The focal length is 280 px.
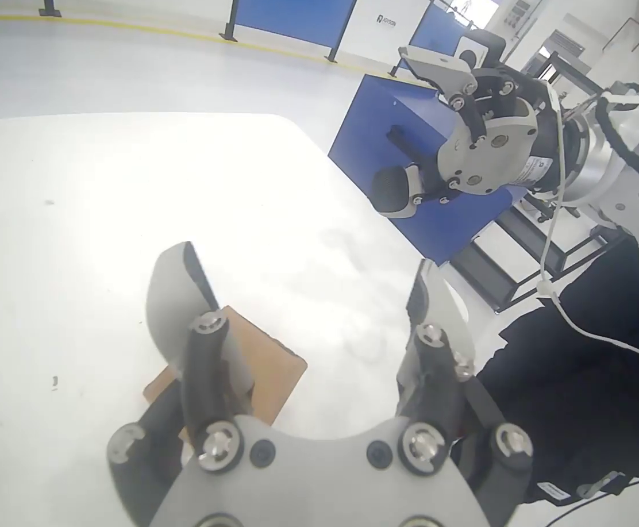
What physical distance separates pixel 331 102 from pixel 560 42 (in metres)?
5.242

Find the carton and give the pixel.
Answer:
(260, 358)

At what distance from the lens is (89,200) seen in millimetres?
321

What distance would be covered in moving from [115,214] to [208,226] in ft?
0.348

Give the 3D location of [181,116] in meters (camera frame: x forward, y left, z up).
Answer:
(0.485, 0.247, 0.263)

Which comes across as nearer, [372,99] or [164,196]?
[164,196]

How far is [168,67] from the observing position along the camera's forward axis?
1943 mm

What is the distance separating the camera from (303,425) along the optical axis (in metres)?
0.266

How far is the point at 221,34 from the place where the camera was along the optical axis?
8.600 feet

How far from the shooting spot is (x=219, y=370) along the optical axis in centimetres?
7.6

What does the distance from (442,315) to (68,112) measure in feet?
6.520

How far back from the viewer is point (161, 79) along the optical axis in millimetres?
1822

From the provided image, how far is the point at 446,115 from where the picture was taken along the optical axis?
688 mm

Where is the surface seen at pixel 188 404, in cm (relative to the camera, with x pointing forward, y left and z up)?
(6.6, 3.2, -3.4)

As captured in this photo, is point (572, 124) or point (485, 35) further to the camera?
point (485, 35)

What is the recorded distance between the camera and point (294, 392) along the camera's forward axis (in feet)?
0.925

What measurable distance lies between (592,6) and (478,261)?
6112 millimetres

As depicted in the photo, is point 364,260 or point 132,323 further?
point 364,260
